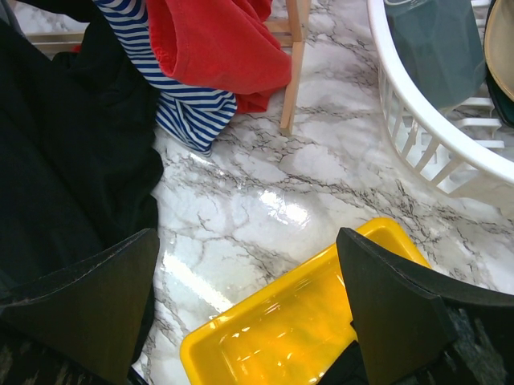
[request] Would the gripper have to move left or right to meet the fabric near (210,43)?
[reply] left
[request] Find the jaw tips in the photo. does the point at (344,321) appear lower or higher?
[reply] lower
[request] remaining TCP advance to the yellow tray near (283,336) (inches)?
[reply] 0.8
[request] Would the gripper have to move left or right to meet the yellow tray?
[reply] right
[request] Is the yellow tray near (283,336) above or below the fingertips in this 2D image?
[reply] below
